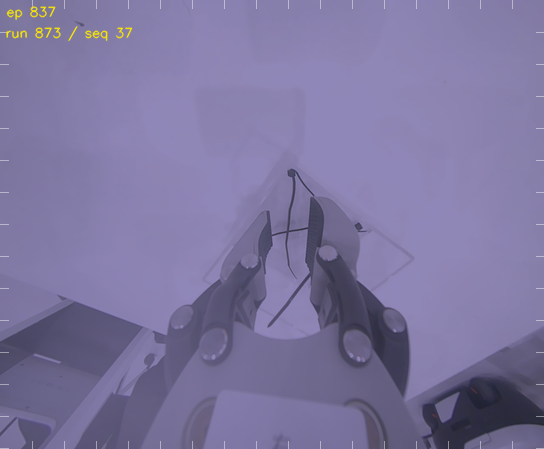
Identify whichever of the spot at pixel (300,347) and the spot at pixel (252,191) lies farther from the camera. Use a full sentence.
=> Looking at the spot at pixel (300,347) and the spot at pixel (252,191), the one further back is the spot at pixel (252,191).
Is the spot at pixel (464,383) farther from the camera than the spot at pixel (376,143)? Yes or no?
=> Yes.
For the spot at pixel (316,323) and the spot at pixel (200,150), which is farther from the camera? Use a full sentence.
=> Out of the spot at pixel (316,323) and the spot at pixel (200,150), the one further from the camera is the spot at pixel (316,323).
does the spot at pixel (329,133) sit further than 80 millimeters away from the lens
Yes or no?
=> Yes.
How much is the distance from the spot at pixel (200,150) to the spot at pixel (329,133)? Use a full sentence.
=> The spot at pixel (200,150) and the spot at pixel (329,133) are 87 millimeters apart.
